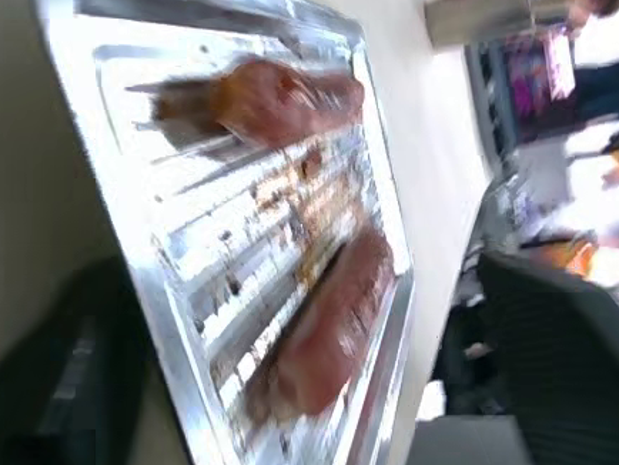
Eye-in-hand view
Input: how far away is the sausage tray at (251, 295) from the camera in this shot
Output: ~13.8 centimeters.
